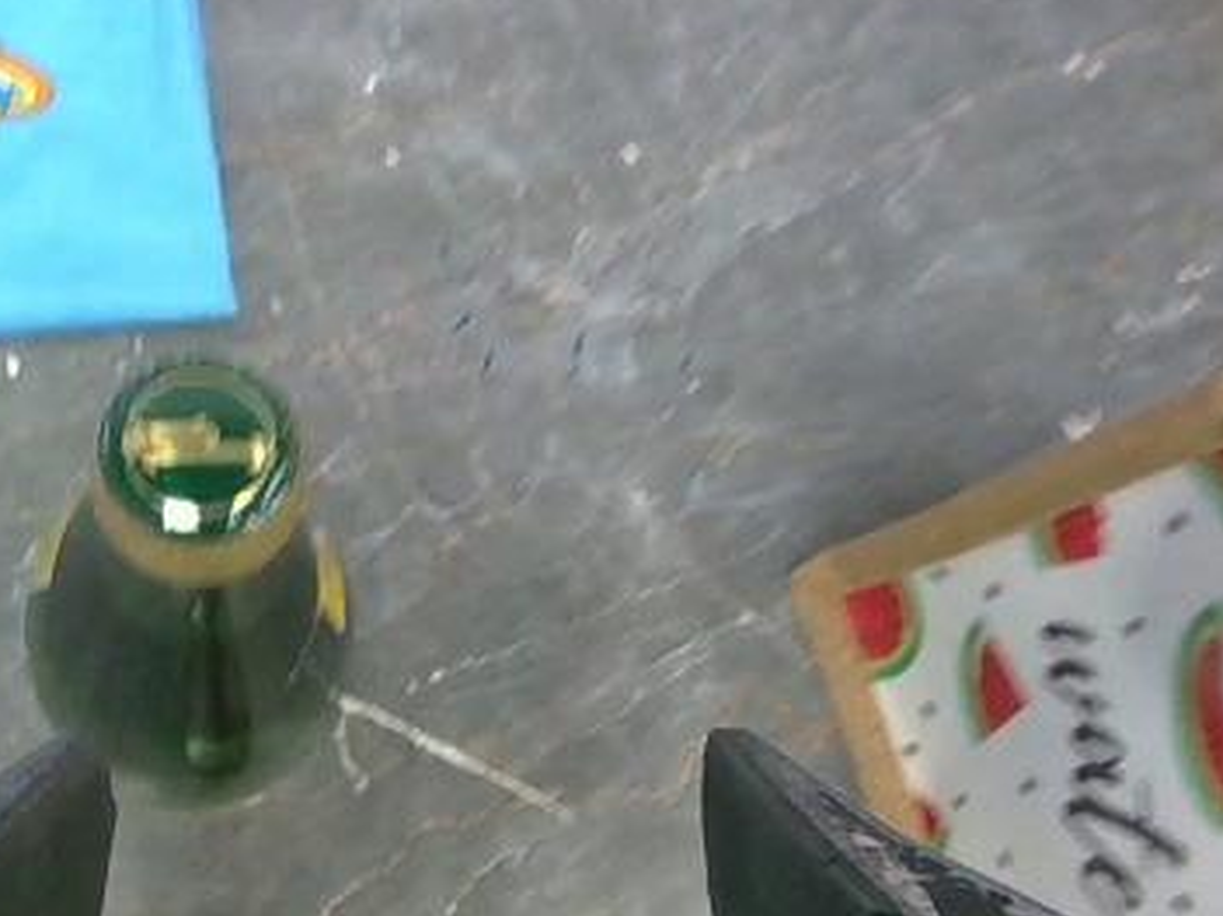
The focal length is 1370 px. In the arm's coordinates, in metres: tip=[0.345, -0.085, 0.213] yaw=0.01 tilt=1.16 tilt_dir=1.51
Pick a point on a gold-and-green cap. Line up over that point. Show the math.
Gold-and-green cap: pixel (196, 485)
Going straight down, the gripper lands at: (290, 882)
Offset right in the image: about -0.023 m
Offset up in the image: about 0.035 m
Image right, in the arm's axes = (cos(yaw), sin(yaw)) = (cos(0.01), sin(0.01)) = (1.000, 0.010)
Image up, in the arm's axes = (-sin(yaw), cos(yaw)) = (-0.010, 1.000)
Move = offset right * image right + offset up * image up = -0.023 * (1.000, 0.010) + 0.035 * (-0.010, 1.000) = (-0.023, 0.035) m
New position = tip + move = (0.345, -0.085) + (-0.023, 0.035) = (0.322, -0.050) m
Length of the move = sqrt((-0.023)^2 + 0.035^2) = 0.042 m
Lined up already (within 0.02 m)? 0.042 >= 0.02, so no
